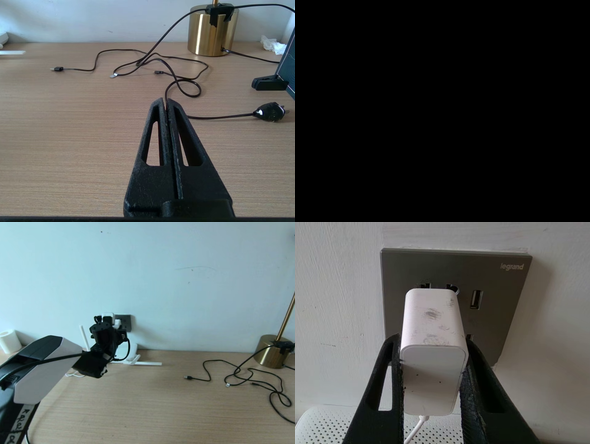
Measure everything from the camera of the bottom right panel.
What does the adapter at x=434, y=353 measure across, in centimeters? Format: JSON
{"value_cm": 3.0}
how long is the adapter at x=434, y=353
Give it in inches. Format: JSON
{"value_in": 2.8}
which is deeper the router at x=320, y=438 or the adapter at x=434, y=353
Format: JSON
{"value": "router"}
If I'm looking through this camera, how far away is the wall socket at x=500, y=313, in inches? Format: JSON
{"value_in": 6.0}
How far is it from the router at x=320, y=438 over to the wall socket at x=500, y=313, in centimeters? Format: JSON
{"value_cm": 19.5}
